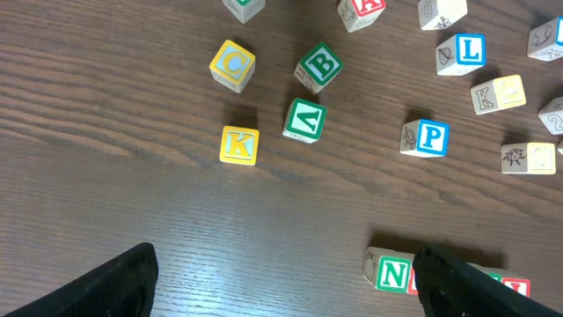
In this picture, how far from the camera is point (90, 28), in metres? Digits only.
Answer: 0.259
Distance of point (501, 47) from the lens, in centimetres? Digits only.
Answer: 30.6
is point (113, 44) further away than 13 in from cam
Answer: Nope
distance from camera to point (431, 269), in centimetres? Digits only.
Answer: 8.5
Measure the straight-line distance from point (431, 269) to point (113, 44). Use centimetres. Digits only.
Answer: 30.0
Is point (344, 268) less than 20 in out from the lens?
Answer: Yep
